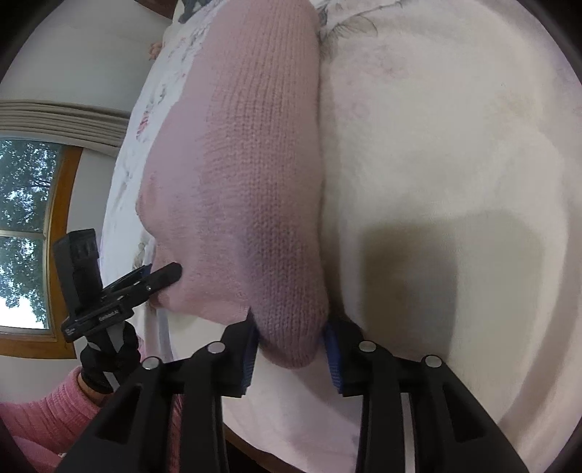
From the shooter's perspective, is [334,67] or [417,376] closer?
[417,376]

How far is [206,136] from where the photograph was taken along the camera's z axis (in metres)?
0.096

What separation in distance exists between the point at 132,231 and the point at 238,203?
501mm

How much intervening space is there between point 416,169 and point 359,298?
71 mm

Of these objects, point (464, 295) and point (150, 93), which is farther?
point (150, 93)

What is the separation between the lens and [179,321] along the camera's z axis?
0.833 feet

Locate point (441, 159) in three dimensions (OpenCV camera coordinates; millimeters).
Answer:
(71, -42, 83)

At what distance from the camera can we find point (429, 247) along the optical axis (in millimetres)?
88

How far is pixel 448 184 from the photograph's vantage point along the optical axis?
0.082 m

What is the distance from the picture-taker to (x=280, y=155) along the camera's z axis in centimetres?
8.7

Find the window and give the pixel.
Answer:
(26,233)

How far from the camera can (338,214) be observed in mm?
120

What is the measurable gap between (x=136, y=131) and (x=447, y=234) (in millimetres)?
939

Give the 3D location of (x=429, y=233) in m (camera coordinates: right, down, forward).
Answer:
(0.063, -0.006, 0.088)

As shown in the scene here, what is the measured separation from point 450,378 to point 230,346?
8.4 centimetres

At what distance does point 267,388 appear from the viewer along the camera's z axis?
0.519ft

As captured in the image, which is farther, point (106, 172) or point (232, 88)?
point (106, 172)

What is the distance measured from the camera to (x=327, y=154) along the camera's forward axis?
0.411 feet
